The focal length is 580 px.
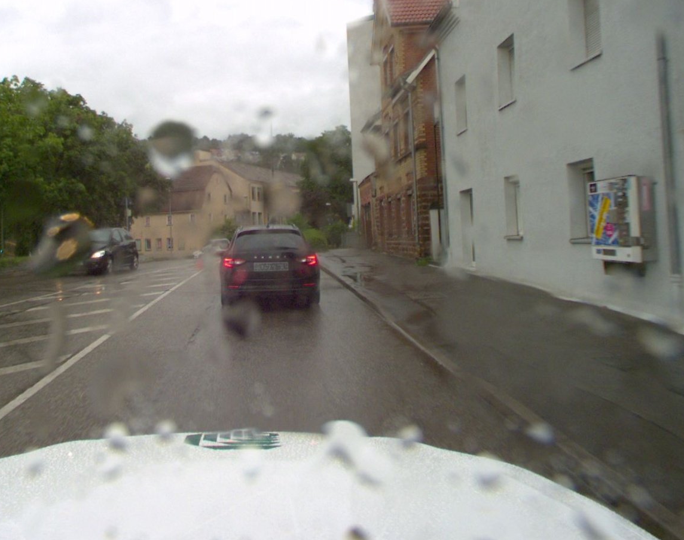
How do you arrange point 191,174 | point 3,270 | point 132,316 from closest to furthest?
point 132,316, point 3,270, point 191,174

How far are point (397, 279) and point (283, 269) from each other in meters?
4.81

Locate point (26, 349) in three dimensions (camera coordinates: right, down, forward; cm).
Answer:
(-386, 99, 656)

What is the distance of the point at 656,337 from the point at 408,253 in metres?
14.5

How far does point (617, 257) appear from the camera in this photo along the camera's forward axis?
8.09 meters

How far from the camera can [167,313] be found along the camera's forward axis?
9.60 meters

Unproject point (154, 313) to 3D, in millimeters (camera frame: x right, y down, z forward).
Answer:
(-3178, 747, 9415)

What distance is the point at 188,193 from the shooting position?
236 ft

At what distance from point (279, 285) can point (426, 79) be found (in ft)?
39.8

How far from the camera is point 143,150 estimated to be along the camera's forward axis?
148 ft

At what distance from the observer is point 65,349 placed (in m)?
6.57

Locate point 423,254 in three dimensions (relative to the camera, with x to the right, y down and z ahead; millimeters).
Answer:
(2344, -534, 19380)

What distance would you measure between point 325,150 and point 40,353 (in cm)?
7199

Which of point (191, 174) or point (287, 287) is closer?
point (287, 287)

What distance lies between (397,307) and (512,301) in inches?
68.7

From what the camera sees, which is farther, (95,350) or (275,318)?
(275,318)

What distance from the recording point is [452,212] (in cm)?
1583

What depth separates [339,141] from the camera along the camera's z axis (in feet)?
253

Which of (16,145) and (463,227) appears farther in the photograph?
(16,145)

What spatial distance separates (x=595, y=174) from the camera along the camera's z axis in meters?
8.94

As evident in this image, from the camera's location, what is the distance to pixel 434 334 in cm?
793

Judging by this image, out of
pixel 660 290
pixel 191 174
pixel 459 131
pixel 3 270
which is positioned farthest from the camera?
pixel 191 174

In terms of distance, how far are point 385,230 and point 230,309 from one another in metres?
16.8
